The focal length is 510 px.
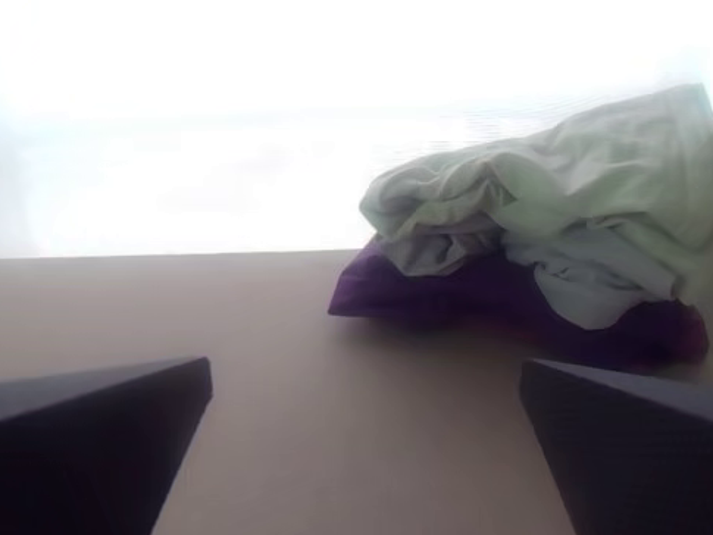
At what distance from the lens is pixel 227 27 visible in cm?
62.7

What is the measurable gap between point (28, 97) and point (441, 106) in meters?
0.648

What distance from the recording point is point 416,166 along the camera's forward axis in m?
0.346

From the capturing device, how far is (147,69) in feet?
2.123

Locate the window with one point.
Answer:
[324,38]

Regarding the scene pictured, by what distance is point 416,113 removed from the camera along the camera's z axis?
2.227 feet

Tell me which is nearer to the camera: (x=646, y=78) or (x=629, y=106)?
(x=629, y=106)

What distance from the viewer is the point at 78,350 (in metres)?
0.376

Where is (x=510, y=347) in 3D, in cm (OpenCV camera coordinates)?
(11.6, 6.1, 36.6)

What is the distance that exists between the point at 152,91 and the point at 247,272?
349mm

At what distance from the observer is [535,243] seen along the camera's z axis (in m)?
0.329

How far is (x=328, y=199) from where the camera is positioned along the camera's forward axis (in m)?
0.727

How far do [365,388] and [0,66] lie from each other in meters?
0.773

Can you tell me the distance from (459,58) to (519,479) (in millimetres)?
570

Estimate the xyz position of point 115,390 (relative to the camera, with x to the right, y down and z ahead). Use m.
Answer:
(-0.038, 0.020, 0.072)

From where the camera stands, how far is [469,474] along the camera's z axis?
253 mm

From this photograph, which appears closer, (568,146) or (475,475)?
(475,475)

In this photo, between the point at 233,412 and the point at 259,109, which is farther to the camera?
the point at 259,109
